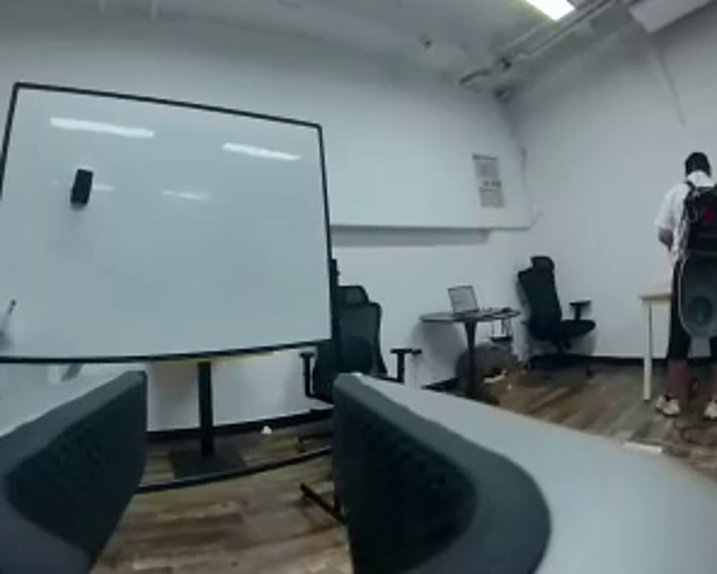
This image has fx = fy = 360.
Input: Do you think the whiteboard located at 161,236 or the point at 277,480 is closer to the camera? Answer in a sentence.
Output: Comparing how far the whiteboard located at 161,236 and the point at 277,480 are from the camera, the nearer is the whiteboard located at 161,236.
